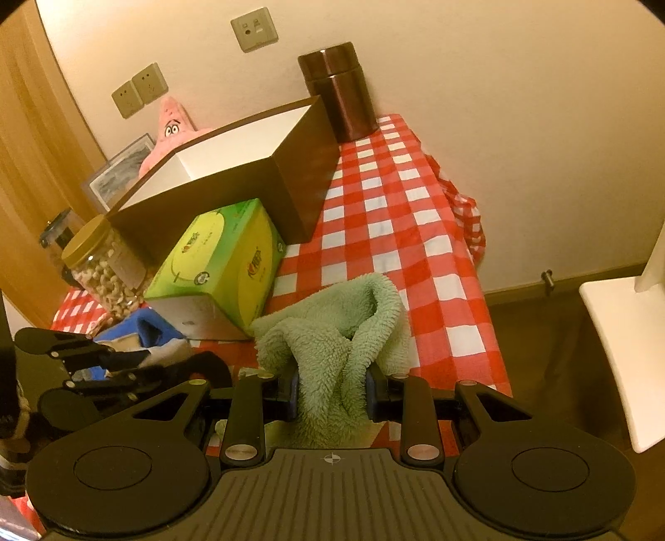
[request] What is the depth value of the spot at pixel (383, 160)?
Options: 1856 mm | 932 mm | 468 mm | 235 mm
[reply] 468 mm
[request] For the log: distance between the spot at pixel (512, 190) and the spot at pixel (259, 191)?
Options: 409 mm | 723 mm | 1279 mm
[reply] 723 mm
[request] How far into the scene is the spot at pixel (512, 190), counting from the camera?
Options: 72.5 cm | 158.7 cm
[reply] 72.5 cm
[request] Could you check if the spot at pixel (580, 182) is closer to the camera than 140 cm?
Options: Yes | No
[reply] Yes
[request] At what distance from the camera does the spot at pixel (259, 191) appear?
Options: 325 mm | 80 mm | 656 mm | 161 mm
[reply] 325 mm
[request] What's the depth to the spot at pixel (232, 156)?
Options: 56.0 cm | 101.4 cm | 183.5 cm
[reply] 56.0 cm
